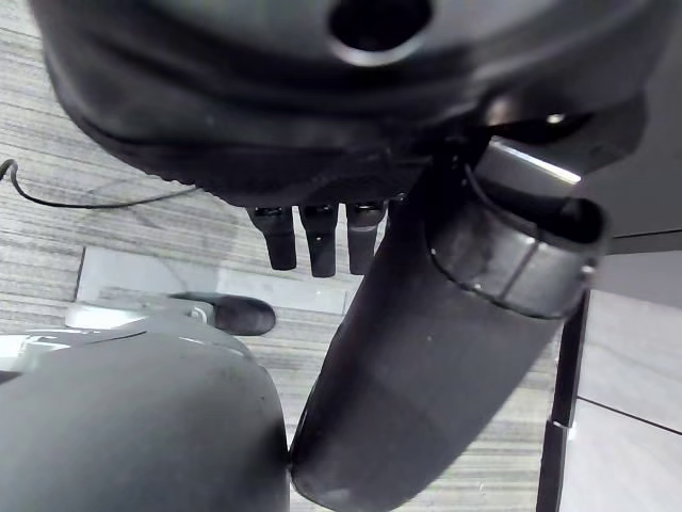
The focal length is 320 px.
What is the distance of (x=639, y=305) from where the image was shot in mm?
655

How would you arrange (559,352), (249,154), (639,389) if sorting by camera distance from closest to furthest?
(249,154) → (639,389) → (559,352)

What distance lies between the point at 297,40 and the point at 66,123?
691 mm

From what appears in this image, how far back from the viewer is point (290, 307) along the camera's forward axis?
2.074 feet

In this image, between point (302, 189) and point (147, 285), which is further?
point (147, 285)

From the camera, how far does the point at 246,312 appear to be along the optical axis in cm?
59.0

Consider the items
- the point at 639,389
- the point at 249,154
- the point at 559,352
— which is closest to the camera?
the point at 249,154

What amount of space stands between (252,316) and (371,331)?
1.841ft

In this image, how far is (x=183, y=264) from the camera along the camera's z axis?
0.567 meters

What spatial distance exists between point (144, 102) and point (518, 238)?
6.0 cm

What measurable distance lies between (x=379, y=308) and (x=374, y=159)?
0.101 feet

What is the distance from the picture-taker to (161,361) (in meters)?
0.120

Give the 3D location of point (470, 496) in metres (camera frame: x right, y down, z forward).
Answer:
(0.274, 0.546, 0.775)

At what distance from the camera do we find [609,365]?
69.6cm

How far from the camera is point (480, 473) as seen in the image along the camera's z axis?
0.785 meters

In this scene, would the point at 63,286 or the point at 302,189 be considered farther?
the point at 63,286

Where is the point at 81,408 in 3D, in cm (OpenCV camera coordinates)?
(-7.1, 3.6, 8.2)

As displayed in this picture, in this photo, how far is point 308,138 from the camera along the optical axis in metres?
0.056

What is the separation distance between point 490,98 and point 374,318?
47 millimetres

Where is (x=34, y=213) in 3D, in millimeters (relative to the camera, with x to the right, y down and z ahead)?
(-504, -87, 498)

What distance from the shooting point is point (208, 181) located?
7.1 centimetres

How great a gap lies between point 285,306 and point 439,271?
595 mm
